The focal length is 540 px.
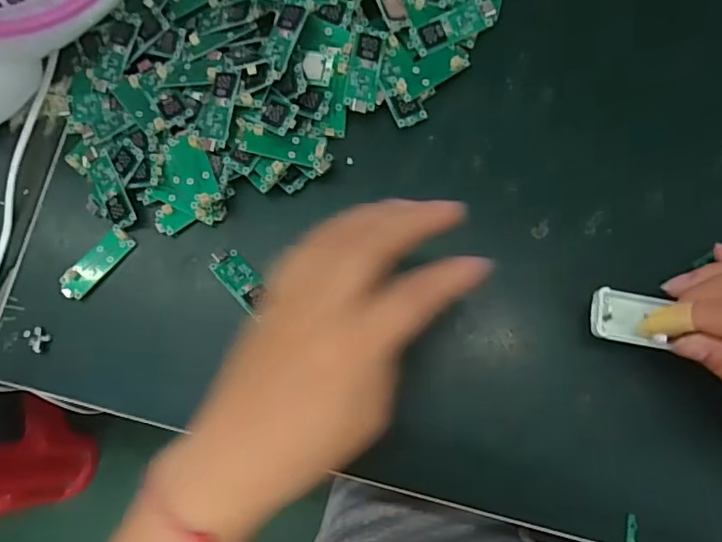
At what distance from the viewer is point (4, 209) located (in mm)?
342

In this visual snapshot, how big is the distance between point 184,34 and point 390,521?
374mm

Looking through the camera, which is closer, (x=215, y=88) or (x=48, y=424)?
(x=215, y=88)

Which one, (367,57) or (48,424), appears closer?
(367,57)

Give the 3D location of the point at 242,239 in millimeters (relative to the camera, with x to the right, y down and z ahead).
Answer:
(-72, -19, 331)

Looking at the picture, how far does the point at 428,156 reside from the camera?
32.6 cm

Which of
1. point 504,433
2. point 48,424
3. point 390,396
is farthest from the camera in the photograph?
point 48,424

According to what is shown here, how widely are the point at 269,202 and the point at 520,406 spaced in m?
0.192

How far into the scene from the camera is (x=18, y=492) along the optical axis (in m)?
0.937

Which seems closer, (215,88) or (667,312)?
(667,312)

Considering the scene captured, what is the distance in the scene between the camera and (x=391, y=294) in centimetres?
21.5

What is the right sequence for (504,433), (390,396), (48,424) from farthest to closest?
(48,424) → (504,433) → (390,396)

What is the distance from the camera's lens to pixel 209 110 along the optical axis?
1.056 feet

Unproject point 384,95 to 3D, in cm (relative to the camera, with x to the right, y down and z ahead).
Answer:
(1.4, -10.5, 32.5)

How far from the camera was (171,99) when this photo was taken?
0.334 metres

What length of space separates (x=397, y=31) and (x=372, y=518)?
1.154 ft

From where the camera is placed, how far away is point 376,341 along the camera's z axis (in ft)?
0.688

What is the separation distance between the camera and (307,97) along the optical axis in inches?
12.65

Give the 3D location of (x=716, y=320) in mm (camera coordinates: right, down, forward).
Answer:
(154, 21, 235)

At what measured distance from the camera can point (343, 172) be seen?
0.329 meters

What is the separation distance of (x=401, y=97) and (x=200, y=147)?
12.2 cm

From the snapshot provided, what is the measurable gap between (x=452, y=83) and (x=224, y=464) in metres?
0.247

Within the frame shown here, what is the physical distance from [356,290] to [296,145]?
0.448ft
